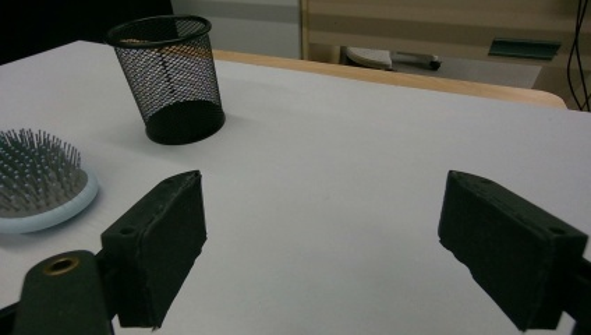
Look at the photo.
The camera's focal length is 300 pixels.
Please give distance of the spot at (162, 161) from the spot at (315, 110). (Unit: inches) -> 7 inches
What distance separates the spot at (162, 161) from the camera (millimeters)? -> 276 millimeters
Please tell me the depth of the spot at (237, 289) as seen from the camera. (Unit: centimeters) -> 18 centimeters
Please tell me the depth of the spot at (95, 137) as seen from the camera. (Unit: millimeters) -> 310 millimeters
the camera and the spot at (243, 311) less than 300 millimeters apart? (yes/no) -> yes
